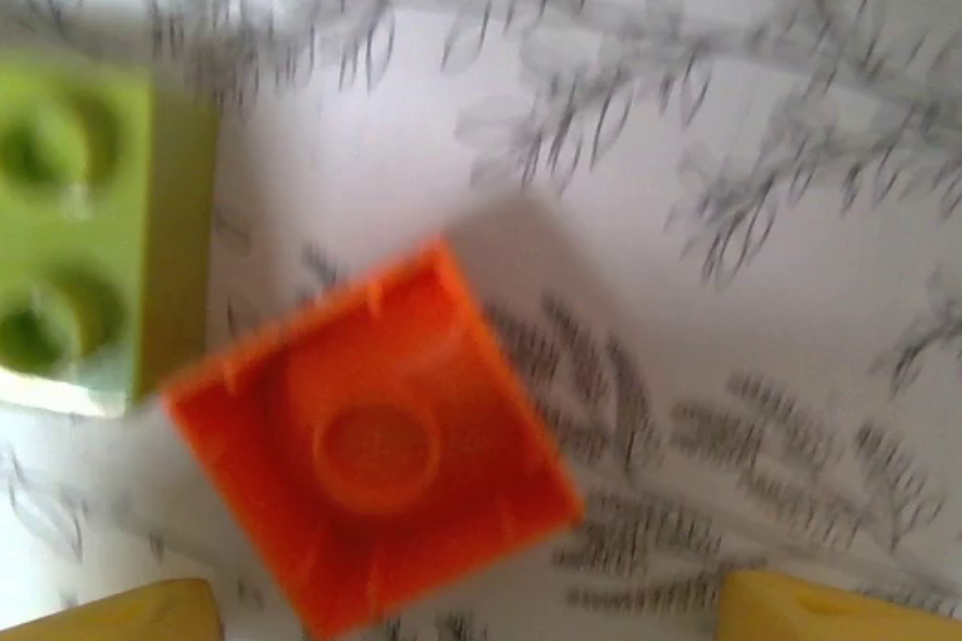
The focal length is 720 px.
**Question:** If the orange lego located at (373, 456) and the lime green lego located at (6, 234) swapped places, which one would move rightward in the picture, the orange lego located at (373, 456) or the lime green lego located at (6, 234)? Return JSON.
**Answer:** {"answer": "the lime green lego"}

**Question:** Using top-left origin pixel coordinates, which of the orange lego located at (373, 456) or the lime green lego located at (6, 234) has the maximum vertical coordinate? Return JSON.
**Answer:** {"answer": "the orange lego"}

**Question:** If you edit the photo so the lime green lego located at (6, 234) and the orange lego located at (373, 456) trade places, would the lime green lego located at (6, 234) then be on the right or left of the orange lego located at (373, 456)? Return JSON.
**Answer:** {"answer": "right"}

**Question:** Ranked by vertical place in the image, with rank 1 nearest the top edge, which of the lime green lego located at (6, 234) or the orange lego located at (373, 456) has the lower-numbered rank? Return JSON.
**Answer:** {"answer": "the lime green lego"}

